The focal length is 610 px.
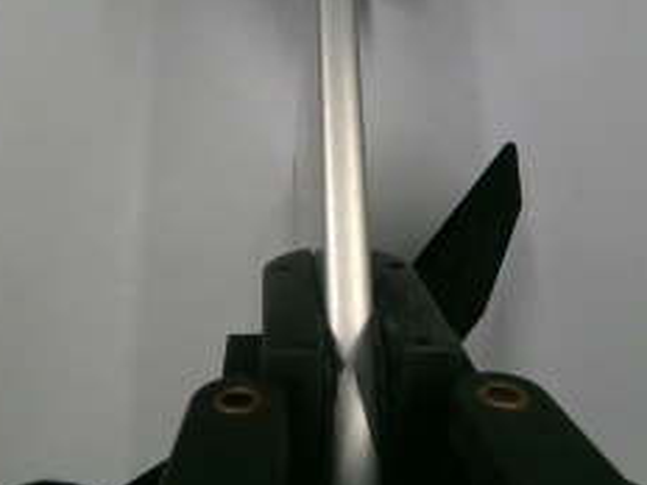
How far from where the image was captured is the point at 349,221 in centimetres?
8.9

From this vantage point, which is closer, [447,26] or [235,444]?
[235,444]

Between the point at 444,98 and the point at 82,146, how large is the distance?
0.163 m

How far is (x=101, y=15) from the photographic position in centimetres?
28.6

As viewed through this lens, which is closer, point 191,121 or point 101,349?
point 101,349

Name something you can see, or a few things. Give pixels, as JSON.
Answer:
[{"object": "dark stand", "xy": [472, 235]}]

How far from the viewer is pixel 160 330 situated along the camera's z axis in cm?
24.5

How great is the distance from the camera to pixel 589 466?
6.0 centimetres

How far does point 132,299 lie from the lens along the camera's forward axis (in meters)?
0.248

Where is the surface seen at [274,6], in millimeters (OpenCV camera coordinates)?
(-24, -110, 285)

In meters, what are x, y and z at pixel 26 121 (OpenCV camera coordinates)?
(-0.138, -0.056, 0.272)

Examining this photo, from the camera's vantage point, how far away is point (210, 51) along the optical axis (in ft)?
0.917

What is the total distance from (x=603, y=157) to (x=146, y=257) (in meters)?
0.196

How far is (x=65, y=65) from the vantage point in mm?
279

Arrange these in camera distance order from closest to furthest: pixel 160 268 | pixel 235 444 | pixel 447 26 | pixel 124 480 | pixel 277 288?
pixel 235 444, pixel 277 288, pixel 124 480, pixel 160 268, pixel 447 26

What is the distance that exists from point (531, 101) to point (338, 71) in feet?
0.647

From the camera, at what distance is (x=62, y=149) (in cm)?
26.7

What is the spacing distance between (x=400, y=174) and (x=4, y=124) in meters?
0.182
